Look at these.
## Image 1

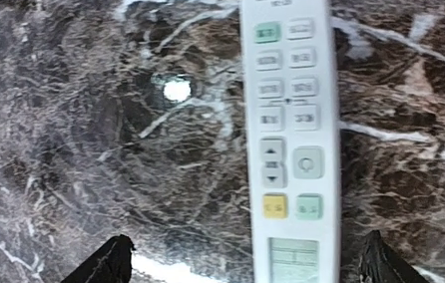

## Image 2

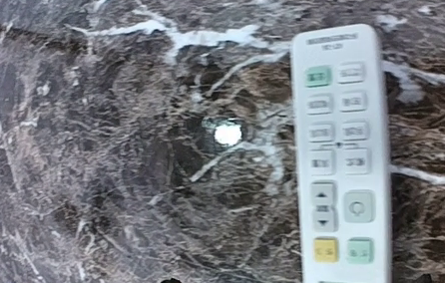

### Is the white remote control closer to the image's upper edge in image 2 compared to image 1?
no

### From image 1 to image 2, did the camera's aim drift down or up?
up

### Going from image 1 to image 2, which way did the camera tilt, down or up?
up

